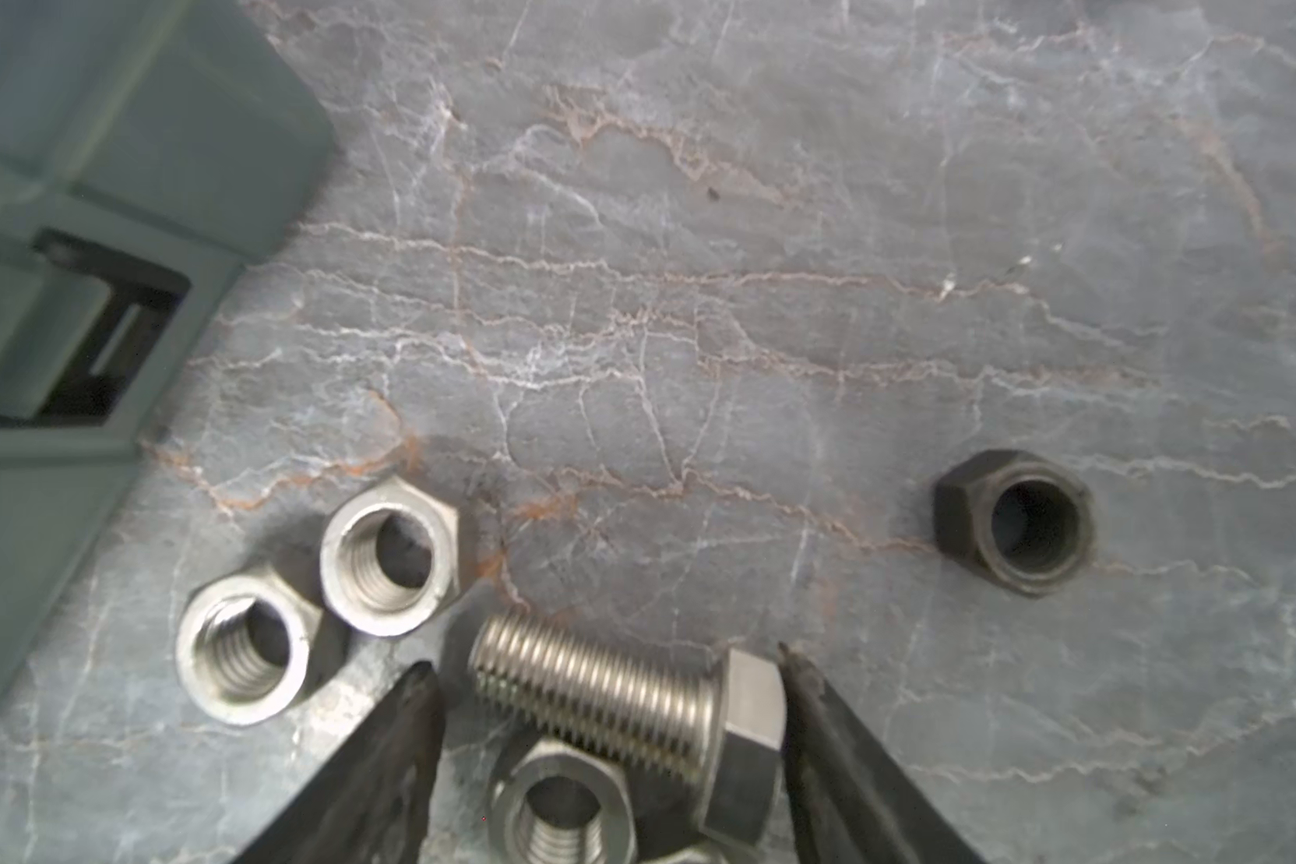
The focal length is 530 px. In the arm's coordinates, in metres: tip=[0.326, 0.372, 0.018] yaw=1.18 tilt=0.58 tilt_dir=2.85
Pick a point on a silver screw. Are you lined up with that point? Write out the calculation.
Silver screw: pixel (688, 726)
Where the gripper would land: (599, 692)
Offset right in the image ≈ 0.015 m
Offset up in the image ≈ 0.000 m
Image right, in the arm's axes = (cos(yaw), sin(yaw)) = (cos(1.18), sin(1.18)) = (0.381, 0.925)
Image up, in the arm's axes = (-sin(yaw), cos(yaw)) = (-0.925, 0.381)
Move = offset right * image right + offset up * image up = 0.015 * (0.381, 0.925) + 0.000 * (-0.925, 0.381) = (0.006, 0.014) m
Goal = tip + move = (0.326, 0.372) + (0.006, 0.014) = (0.332, 0.386) m
Length of the move = sqrt(0.006^2 + 0.014^2) = 0.015 m
Lined up (within 0.02 m)? 0.015 < 0.02, so yes
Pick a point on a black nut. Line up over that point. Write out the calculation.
Black nut: pixel (1015, 518)
Where the gripper would land: (599, 692)
Offset right in the image ≈ 0.076 m
Offset up in the image ≈ 0.028 m
Image right, in the arm's axes = (cos(yaw), sin(yaw)) = (cos(1.18), sin(1.18)) = (0.381, 0.925)
Image up, in the arm's axes = (-sin(yaw), cos(yaw)) = (-0.925, 0.381)
Move = offset right * image right + offset up * image up = 0.076 * (0.381, 0.925) + 0.028 * (-0.925, 0.381) = (0.003, 0.081) m
Goal = tip + move = (0.326, 0.372) + (0.003, 0.081) = (0.329, 0.453) m
Length of the move = sqrt(0.003^2 + 0.081^2) = 0.081 m
Lined up before the move (within 0.02 m)? 0.081 >= 0.02, so no
